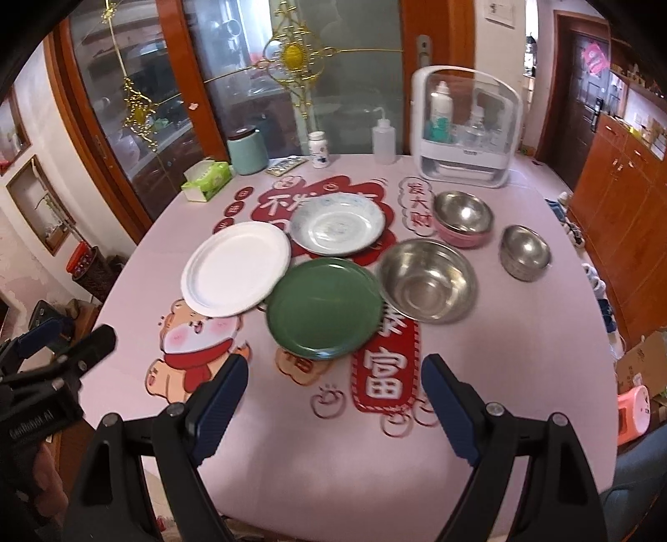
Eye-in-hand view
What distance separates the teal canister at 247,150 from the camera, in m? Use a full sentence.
The teal canister at 247,150 appears at a camera distance of 0.63 m.
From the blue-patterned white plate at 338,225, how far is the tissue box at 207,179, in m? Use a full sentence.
The Euclidean distance from the blue-patterned white plate at 338,225 to the tissue box at 207,179 measures 0.43 m.
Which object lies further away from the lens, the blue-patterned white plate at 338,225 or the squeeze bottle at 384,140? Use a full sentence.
From the camera's viewpoint, the farther of the blue-patterned white plate at 338,225 and the squeeze bottle at 384,140 is the squeeze bottle.
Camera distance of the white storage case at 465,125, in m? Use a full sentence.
The z-distance from the camera to the white storage case at 465,125 is 0.46 m.
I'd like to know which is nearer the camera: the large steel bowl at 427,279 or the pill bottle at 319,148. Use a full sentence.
From the camera's viewpoint, the closer of the large steel bowl at 427,279 and the pill bottle at 319,148 is the large steel bowl.
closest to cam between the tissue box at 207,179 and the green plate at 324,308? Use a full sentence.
Of the green plate at 324,308 and the tissue box at 207,179, the one nearer the lens is the green plate.
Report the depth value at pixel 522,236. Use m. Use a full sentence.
Along the camera's viewing axis, pixel 522,236 is 0.38 m out.
